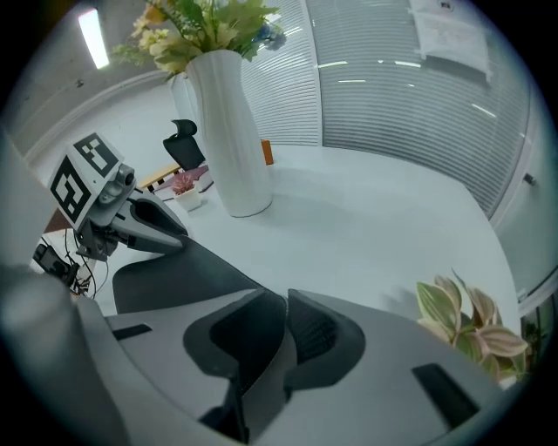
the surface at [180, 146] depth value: 84.5 centimetres
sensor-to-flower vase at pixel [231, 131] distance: 14.2 centimetres
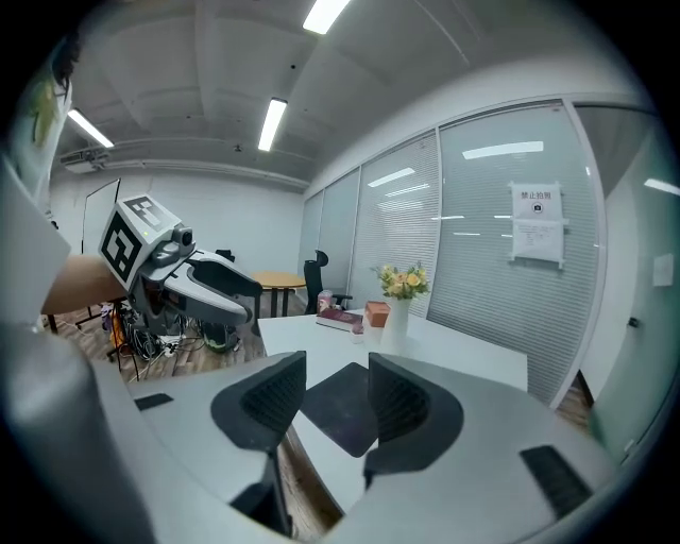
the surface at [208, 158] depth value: 233.2 centimetres
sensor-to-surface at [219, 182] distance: 278.2 centimetres
